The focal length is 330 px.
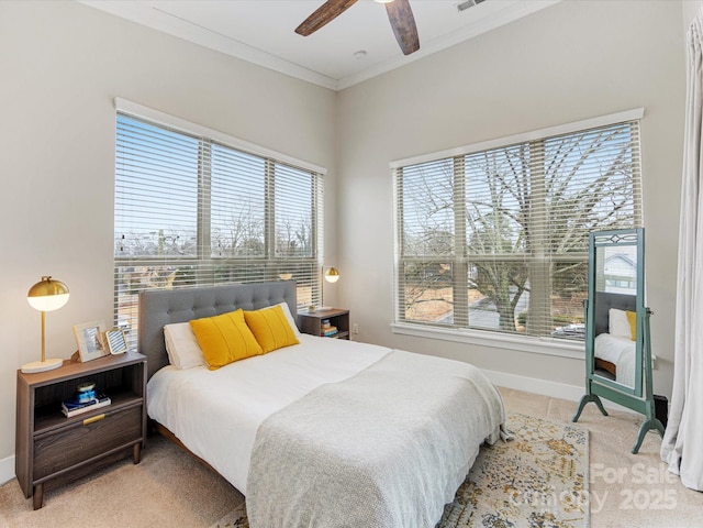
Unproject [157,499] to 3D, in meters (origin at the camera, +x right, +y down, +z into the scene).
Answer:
(-1.11, 1.35, 1.88)

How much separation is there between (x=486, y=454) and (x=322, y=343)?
5.07 ft

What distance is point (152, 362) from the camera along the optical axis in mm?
2508

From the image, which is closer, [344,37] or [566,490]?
[566,490]

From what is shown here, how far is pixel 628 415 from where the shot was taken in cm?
274

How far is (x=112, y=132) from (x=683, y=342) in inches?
171

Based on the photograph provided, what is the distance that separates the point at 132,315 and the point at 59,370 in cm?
69

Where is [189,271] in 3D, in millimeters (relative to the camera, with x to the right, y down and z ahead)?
(-1488, 66, 3010)

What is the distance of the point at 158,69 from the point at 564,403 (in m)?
4.65

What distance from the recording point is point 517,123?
3.26 m

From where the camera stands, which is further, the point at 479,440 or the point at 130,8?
the point at 130,8

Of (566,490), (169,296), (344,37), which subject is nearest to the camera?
(566,490)

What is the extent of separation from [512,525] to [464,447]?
39cm

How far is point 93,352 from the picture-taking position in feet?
7.30

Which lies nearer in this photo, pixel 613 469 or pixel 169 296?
pixel 613 469

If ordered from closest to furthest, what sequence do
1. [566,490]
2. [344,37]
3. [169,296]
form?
[566,490] → [169,296] → [344,37]

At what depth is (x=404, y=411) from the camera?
166 centimetres

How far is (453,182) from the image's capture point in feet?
12.0

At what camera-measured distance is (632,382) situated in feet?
7.79

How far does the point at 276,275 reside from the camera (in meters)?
3.78

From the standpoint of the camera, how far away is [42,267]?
224 cm

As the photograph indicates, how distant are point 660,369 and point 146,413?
13.0 ft

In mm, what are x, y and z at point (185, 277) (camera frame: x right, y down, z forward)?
(-1516, 125, 2984)
